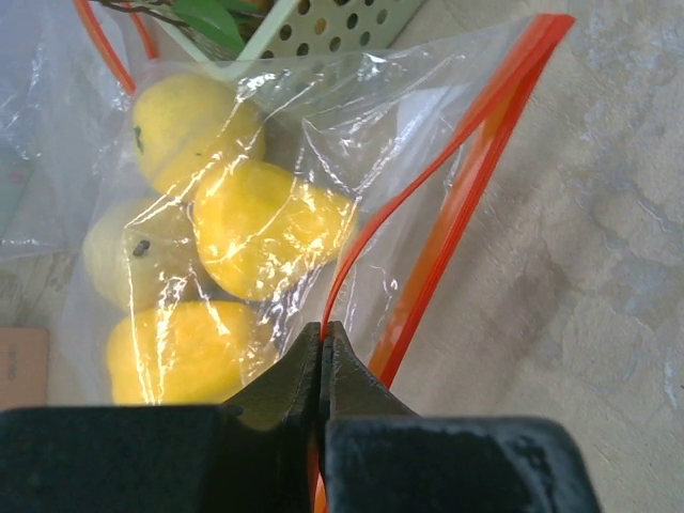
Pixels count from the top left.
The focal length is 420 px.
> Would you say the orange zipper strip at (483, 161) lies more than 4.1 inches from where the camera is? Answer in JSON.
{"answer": true}
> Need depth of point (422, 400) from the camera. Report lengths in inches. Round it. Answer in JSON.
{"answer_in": 8}
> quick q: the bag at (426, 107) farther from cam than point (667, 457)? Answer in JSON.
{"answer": true}
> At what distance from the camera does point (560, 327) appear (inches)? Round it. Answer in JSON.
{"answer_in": 7}
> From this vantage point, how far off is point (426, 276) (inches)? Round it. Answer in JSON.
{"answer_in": 6}
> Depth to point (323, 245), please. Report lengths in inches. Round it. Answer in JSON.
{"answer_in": 8}
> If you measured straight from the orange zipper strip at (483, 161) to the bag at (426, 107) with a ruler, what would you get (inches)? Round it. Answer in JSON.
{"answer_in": 4}
